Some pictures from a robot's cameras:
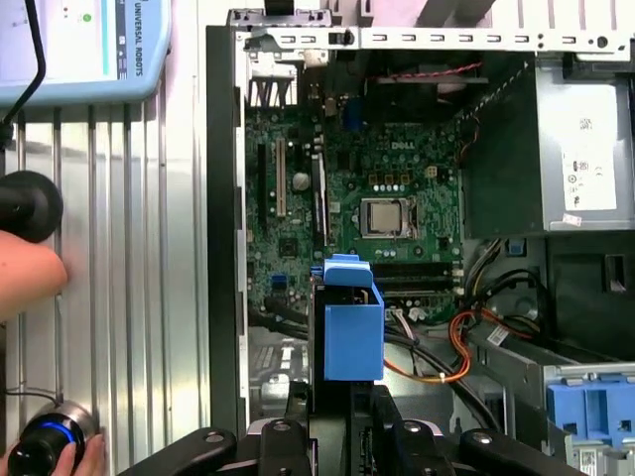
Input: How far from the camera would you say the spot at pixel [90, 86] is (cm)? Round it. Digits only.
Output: 41
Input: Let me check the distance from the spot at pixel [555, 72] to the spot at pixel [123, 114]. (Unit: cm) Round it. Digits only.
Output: 44
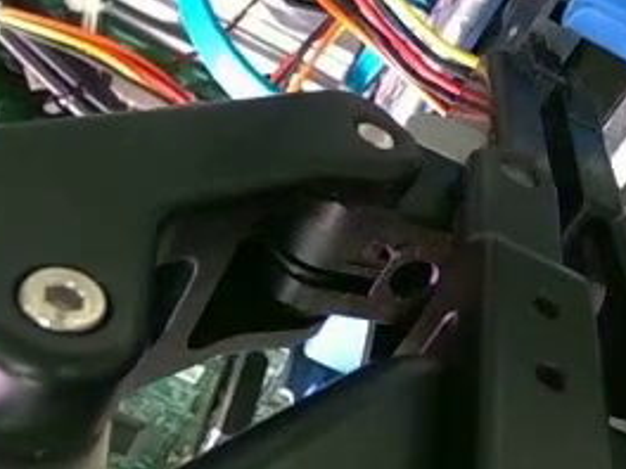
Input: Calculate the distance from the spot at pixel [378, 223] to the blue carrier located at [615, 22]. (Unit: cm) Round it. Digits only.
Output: 6
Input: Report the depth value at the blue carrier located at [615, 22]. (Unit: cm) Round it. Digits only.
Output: 14
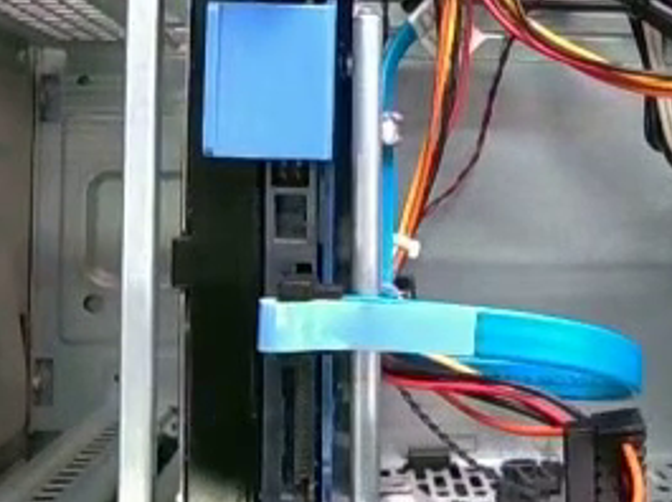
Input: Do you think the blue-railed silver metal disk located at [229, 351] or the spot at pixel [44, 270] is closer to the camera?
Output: blue-railed silver metal disk located at [229, 351]
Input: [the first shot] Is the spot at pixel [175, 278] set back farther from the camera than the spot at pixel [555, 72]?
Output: Yes.
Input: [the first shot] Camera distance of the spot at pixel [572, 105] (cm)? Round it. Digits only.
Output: 31
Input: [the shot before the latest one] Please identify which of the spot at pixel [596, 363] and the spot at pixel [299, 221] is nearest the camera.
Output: spot at pixel [596, 363]
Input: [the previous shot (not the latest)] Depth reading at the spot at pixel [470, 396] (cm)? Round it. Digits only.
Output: 8
